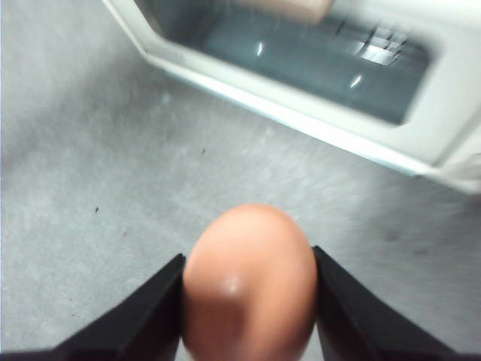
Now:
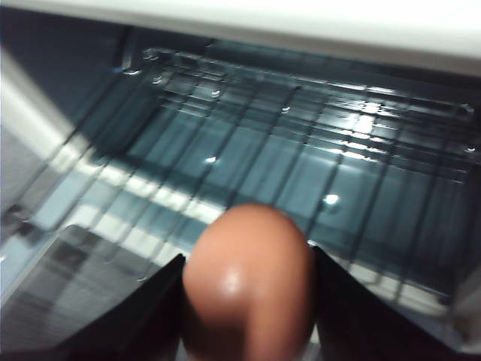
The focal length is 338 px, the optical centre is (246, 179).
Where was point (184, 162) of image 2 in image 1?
[237, 50]
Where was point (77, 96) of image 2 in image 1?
out of view
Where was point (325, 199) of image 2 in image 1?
[350, 82]
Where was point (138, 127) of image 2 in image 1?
[197, 18]
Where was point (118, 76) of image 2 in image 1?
out of view
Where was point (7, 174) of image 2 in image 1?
[82, 57]
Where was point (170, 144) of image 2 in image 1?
[225, 34]
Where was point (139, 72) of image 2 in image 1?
out of view
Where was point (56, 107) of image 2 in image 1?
out of view
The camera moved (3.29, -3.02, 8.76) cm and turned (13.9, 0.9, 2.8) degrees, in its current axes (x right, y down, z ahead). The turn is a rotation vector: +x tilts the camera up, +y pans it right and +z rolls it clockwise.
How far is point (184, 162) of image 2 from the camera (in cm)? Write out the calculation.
In image 1: (237, 50)
Lens distortion: small
Corrected for the turn = (237, 50) rotated by (-13.9, -0.9, -2.8) degrees = (228, 138)
Disparity in x = 228 - 184 = 44 px
Pixels from centre = 228 - 246 = -18 px
Depth = (focal length · move right - pixels from centre · move ahead) / disparity = (338 · 3.29 - (-18) · 8.76) / 44 = (1112.02 - (-157.68)) / 44 = 1269.7 / 44 = 28.9 cm
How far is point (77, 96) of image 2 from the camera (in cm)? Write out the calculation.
In image 1: out of view, so can't triangulate
Depth ≈ 25.0 cm
